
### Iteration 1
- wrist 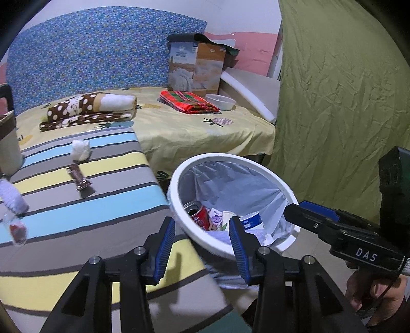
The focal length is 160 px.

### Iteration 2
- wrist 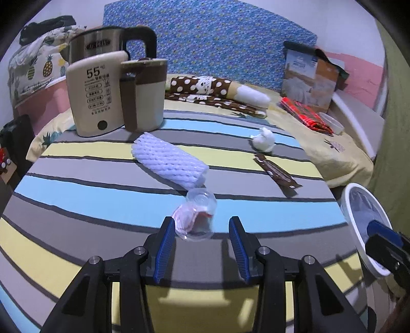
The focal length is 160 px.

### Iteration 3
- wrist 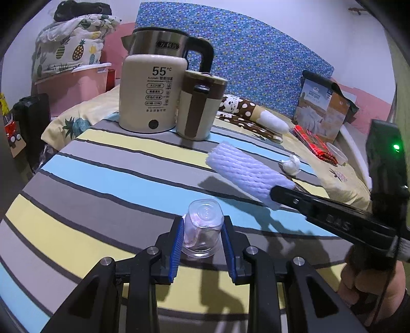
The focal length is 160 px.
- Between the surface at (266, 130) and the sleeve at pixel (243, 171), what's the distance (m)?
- 0.61 m
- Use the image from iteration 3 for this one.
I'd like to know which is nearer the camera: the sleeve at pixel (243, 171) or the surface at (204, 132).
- The sleeve at pixel (243, 171) is closest.
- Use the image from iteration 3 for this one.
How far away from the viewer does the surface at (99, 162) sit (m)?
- 0.20 m or so.
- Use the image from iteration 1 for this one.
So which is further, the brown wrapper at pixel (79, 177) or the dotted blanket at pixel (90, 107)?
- That's the dotted blanket.
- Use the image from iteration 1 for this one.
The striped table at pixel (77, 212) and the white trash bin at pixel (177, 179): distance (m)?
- Approximately 0.17 m.
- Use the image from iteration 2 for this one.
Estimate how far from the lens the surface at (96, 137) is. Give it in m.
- It's about 0.25 m away.
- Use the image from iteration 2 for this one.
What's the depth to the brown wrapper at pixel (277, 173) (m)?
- About 0.22 m.
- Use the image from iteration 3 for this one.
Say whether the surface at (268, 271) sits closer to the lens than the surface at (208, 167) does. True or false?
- True.
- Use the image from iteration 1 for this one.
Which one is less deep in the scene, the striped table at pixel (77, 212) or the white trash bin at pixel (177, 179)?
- The striped table is closer to the camera.
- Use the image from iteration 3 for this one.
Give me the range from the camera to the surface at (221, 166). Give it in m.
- Its depth is about 0.20 m.
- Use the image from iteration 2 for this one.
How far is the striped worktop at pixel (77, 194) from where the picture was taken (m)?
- Roughly 0.15 m from the viewpoint.
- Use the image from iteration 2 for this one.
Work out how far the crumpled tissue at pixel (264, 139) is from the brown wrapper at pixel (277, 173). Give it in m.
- It's about 0.07 m.
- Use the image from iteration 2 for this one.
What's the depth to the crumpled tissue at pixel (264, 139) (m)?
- 0.25 m from the camera.
